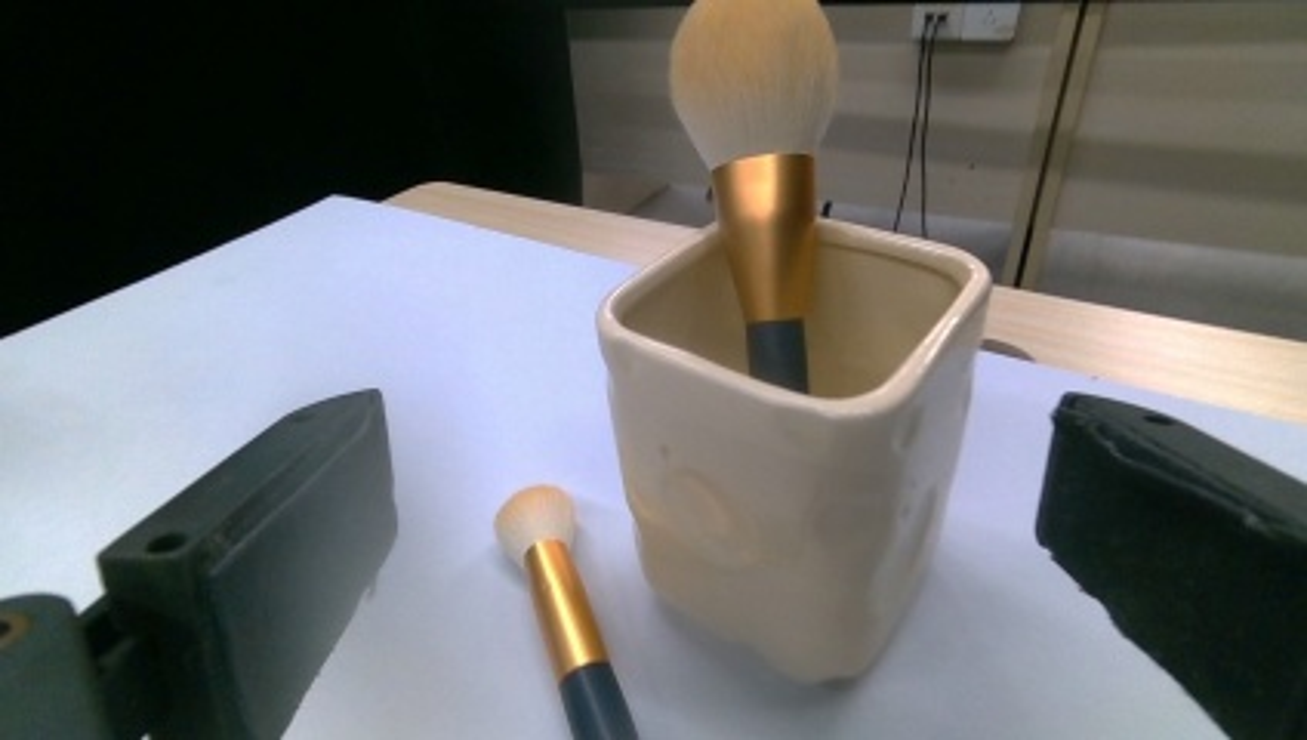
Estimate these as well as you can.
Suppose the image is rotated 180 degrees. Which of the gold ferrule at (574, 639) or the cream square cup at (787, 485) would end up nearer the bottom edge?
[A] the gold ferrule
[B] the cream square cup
[B] the cream square cup
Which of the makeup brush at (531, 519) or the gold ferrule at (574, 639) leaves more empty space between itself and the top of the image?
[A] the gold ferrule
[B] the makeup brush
[A] the gold ferrule
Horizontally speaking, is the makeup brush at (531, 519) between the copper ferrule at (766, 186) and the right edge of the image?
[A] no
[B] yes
[A] no
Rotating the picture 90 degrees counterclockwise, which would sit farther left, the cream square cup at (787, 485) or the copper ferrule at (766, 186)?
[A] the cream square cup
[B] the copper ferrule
[B] the copper ferrule
